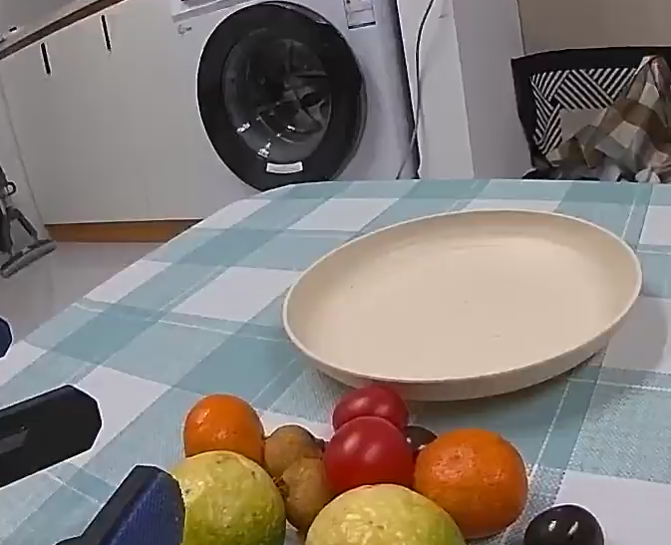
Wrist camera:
[INFO] the surface at <489, 190> camera distance: 0.53 meters
[INFO] true distance the surface at <372, 345> to the surface at <23, 347>: 0.30 meters
[INFO] the surface at <7, 43>/the surface at <372, 345> farther from lens: the surface at <7, 43>
[INFO] measured distance the surface at <598, 500> to the surface at <474, 216>: 0.25 meters
[INFO] the surface at <598, 500> camera range: 0.20 meters
[INFO] the surface at <23, 347> depth (from camera): 0.45 meters
